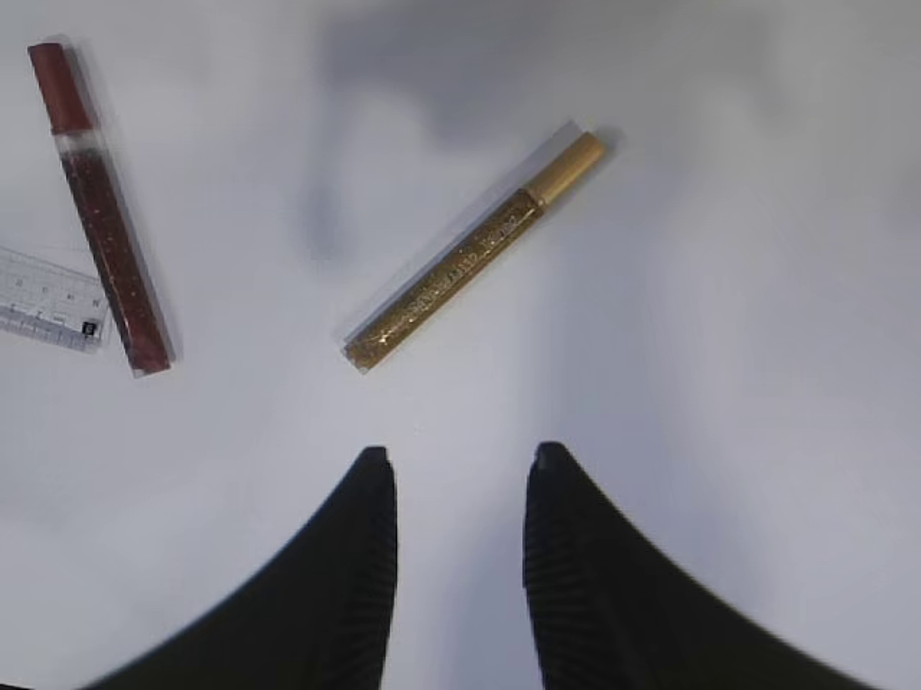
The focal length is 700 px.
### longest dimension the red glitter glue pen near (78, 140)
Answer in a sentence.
Judging from the image, the red glitter glue pen near (78, 140) is about 13.0 cm long.

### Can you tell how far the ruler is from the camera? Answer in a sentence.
The ruler lies at roughly 29.2 cm from the camera.

